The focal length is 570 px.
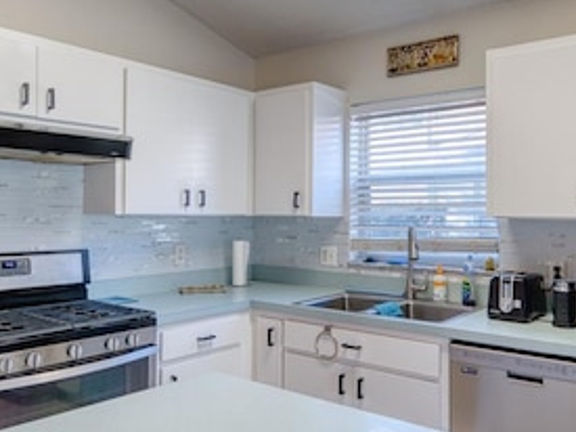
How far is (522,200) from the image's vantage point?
7.97 ft

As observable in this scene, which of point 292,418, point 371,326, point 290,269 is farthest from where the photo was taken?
point 290,269

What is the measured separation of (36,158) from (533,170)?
2275 mm

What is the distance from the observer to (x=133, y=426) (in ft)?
4.15

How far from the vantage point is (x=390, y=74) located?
3.30m

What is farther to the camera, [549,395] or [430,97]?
[430,97]

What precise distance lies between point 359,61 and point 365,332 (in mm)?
1690

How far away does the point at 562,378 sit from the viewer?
81.3 inches

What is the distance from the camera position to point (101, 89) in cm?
282

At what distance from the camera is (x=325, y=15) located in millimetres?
3274

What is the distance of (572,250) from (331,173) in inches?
56.5

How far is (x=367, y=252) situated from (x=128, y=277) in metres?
1.39

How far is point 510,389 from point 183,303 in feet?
5.47

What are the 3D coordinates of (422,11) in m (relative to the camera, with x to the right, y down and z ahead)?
(0.74, -1.12, 3.06)

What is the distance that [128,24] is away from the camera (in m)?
3.28

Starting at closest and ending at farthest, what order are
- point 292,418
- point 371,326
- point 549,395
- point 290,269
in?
point 292,418 < point 549,395 < point 371,326 < point 290,269

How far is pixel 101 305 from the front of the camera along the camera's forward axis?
112 inches

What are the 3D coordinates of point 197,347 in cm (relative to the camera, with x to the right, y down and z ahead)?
(-43, 64, 287)

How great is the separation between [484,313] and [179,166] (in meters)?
1.76

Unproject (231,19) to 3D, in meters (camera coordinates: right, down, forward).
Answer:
(-0.33, -1.20, 3.52)

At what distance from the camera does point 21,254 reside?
2845 millimetres

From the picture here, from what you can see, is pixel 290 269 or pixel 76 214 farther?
pixel 290 269

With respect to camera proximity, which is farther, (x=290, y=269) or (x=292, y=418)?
(x=290, y=269)
